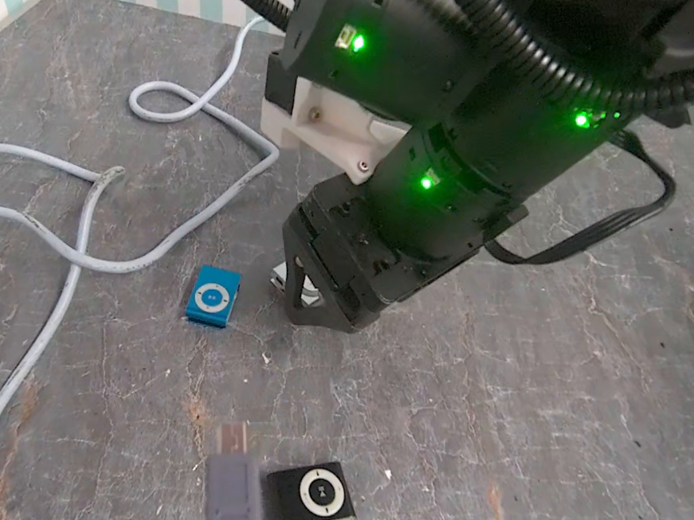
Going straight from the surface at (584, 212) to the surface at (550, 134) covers 313 millimetres.
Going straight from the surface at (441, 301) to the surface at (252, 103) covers 255 millimetres.
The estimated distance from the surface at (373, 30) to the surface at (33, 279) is 295 millimetres.
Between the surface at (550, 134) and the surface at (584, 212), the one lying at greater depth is the surface at (584, 212).
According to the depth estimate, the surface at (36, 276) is 337 millimetres from the camera.
